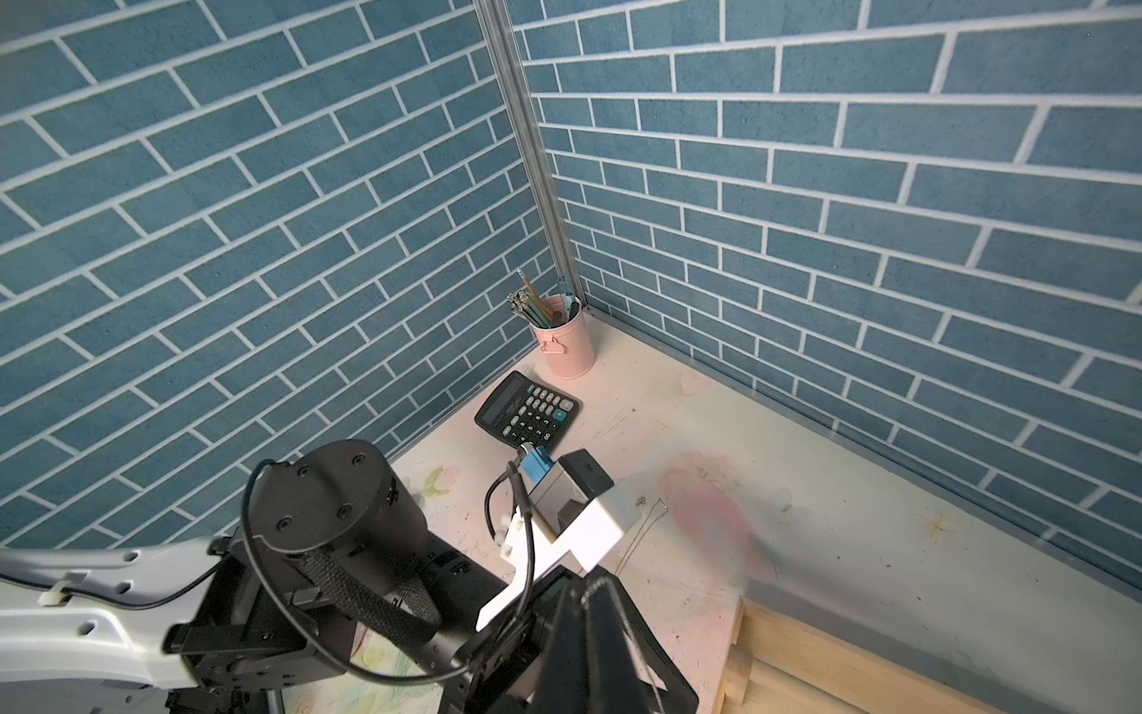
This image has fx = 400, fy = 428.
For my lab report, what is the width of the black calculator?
5.8 inches.
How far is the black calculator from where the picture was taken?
27.0 inches.
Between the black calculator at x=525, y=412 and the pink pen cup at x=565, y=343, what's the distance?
5.1 inches.
